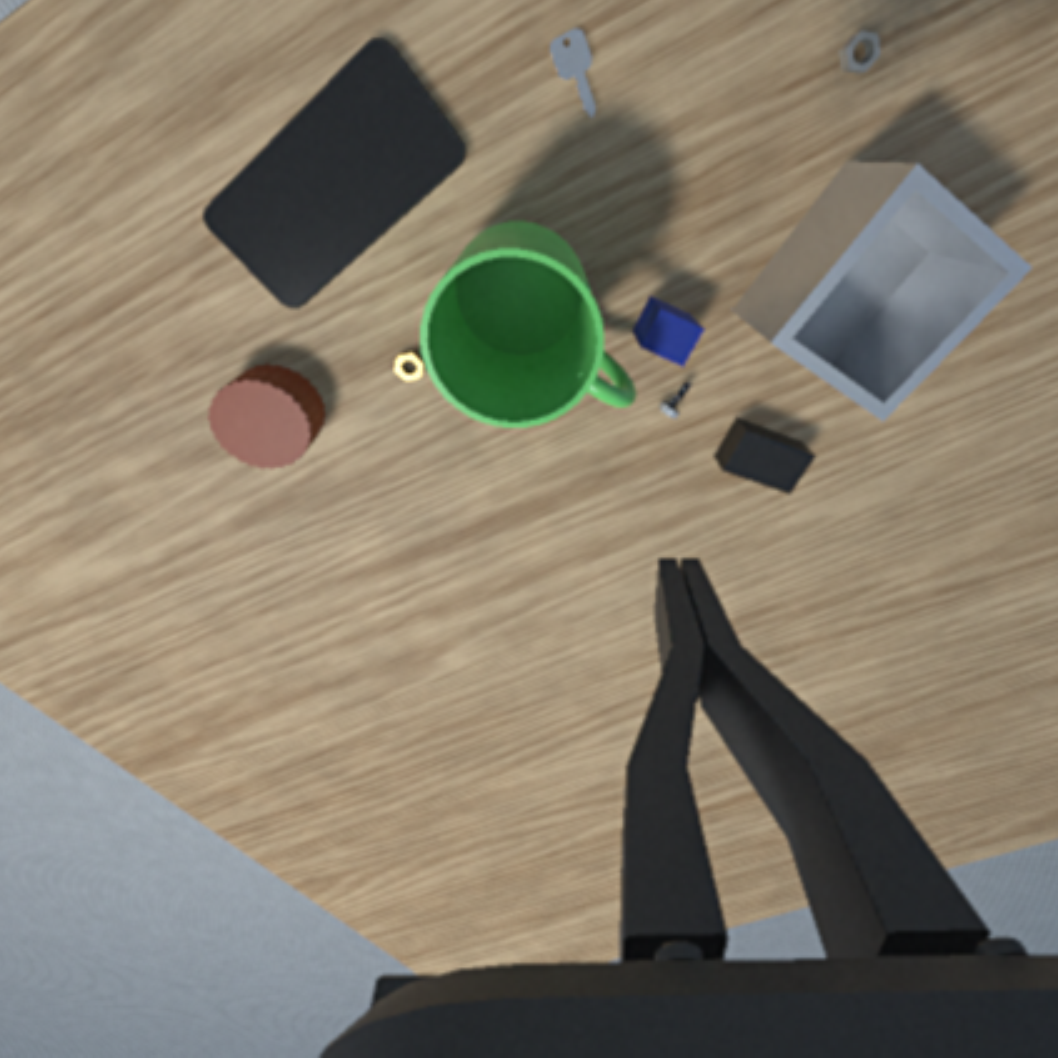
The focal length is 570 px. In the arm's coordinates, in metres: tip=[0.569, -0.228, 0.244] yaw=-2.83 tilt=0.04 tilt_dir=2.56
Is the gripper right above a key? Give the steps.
Key: at (574, 63)
Spot straight below the gripper: (592, 325)
Offset right in the picture ≈ -0.012 m
Offset up in the picture ≈ 0.137 m
Picture right, in the arm's axes = (cos(yaw), sin(yaw)) = (cos(-2.83), sin(-2.83)) = (-0.952, -0.307)
Picture up, in the arm's axes = (-sin(yaw), cos(yaw)) = (0.307, -0.952)
Move = offset right × picture right + offset up × picture up = -0.012 × (-0.952, -0.307) + 0.137 × (0.307, -0.952) = (0.053, -0.127) m
Goal = tip + move = (0.569, -0.228) + (0.053, -0.127) = (0.622, -0.355) m
Length of the move = √(0.053² + (-0.127)²) = 0.138 m
Lined up (within 0.02 m)? 0.138 ≥ 0.02, so no
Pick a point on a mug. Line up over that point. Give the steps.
Mug: at (518, 331)
Spot straight below the gripper: (592, 325)
Offset right in the picture ≈ -0.047 m
Offset up in the picture ≈ -0.002 m
Picture right, in the arm's axes = (cos(yaw), sin(yaw)) = (cos(-2.83), sin(-2.83)) = (-0.952, -0.307)
Picture up, in the arm's axes = (-sin(yaw), cos(yaw)) = (0.307, -0.952)
Move = offset right × picture right + offset up × picture up = -0.047 × (-0.952, -0.307) + (-0.002) × (0.307, -0.952) = (0.044, 0.016) m
Goal = tip + move = (0.569, -0.228) + (0.044, 0.016) = (0.613, -0.212) m
Length of the move = √(0.044² + 0.016²) = 0.047 m
Lined up already (within 0.02 m)? 0.047 ≥ 0.02, so no
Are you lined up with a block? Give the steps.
Block: at (666, 331)
Spot straight below the gripper: (592, 325)
Offset right in the picture ≈ 0.039 m
Offset up in the picture ≈ 0.005 m
Picture right, in the arm's axes = (cos(yaw), sin(yaw)) = (cos(-2.83), sin(-2.83)) = (-0.952, -0.307)
Picture up, in the arm's axes = (-sin(yaw), cos(yaw)) = (0.307, -0.952)
Move = offset right × picture right + offset up × picture up = 0.039 × (-0.952, -0.307) + 0.005 × (0.307, -0.952) = (-0.036, -0.017) m
Goal = tip + move = (0.569, -0.228) + (-0.036, -0.017) = (0.533, -0.245) m
Length of the move = √((-0.036)² + (-0.017)²) = 0.040 m
Lined up (within 0.02 m)? 0.040 ≥ 0.02, so no
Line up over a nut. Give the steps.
Nut: at (403, 371)
Spot straight below the gripper: (592, 325)
Offset right in the picture ≈ -0.122 m
Offset up in the picture ≈ -0.025 m
Picture right, in the arm's axes = (cos(yaw), sin(yaw)) = (cos(-2.83), sin(-2.83)) = (-0.952, -0.307)
Picture up, in the arm's axes = (-sin(yaw), cos(yaw)) = (0.307, -0.952)
Move = offset right × picture right + offset up × picture up = -0.122 × (-0.952, -0.307) + (-0.025) × (0.307, -0.952) = (0.108, 0.061) m
Goal = tip + move = (0.569, -0.228) + (0.108, 0.061) = (0.677, -0.167) m
Length of the move = √(0.108² + 0.061²) = 0.124 m
Lined up already (within 0.02 m)? 0.124 ≥ 0.02, so no
